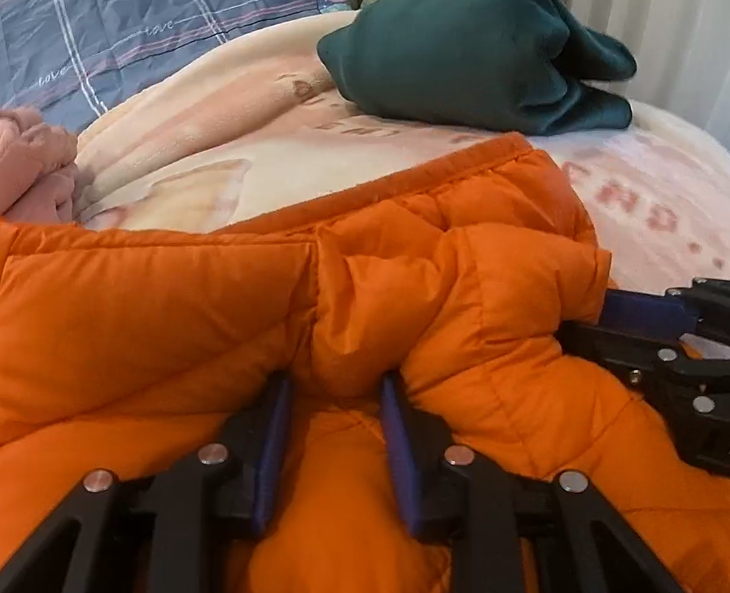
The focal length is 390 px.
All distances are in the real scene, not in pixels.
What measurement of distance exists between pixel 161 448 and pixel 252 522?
1.39 inches

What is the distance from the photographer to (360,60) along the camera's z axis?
316mm

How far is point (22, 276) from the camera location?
7.1 centimetres

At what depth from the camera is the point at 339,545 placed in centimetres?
6.7

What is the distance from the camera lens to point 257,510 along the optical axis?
6.5 centimetres

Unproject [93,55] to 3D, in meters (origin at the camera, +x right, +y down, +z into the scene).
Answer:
(-0.530, -0.482, 0.505)

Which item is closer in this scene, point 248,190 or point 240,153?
point 248,190

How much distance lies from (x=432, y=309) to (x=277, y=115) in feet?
1.24

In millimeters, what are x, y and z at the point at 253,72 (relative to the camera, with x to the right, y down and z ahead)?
(-139, -290, 419)

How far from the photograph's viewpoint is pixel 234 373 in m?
0.10

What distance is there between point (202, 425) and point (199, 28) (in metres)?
0.86

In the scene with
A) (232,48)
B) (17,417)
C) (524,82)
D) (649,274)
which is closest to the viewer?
(17,417)

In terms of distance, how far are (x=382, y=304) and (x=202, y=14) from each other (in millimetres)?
874

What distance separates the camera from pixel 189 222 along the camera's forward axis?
194 mm

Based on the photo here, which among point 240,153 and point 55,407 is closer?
point 55,407

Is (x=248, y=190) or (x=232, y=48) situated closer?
(x=248, y=190)

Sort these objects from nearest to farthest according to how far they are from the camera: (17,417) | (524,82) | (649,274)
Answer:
(17,417)
(649,274)
(524,82)

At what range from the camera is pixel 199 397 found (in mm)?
96

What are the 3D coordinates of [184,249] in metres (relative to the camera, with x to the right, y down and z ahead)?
(-0.049, -0.013, 0.095)

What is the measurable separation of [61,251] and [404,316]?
9.9 cm

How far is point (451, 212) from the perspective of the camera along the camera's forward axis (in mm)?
125

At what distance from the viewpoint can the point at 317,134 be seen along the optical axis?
0.30m
